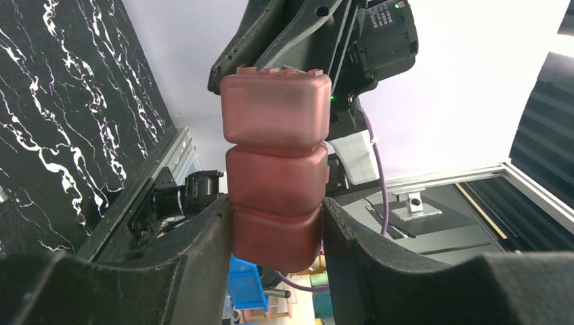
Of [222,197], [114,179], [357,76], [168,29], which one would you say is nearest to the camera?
[222,197]

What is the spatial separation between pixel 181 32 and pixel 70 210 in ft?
1.579

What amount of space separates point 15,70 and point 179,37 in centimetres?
40.6

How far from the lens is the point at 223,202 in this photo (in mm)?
128

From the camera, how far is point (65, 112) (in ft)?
1.341

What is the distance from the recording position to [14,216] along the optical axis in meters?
0.314

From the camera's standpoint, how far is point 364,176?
472 millimetres

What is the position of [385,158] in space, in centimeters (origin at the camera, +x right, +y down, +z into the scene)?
(31.2, -2.2, 87.8)

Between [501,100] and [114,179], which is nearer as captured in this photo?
[114,179]

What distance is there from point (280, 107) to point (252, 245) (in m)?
0.061

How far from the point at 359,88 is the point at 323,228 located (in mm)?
222

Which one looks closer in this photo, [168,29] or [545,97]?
[168,29]

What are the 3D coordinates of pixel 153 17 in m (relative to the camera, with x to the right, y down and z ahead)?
(-0.294, -0.341, 0.667)

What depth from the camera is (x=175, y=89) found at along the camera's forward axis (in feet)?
2.498

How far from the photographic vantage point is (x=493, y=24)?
2.259ft

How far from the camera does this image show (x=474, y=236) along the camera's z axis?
322.6 centimetres

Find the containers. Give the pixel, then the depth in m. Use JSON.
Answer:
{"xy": [274, 168], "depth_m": 0.109}

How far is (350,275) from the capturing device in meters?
0.083
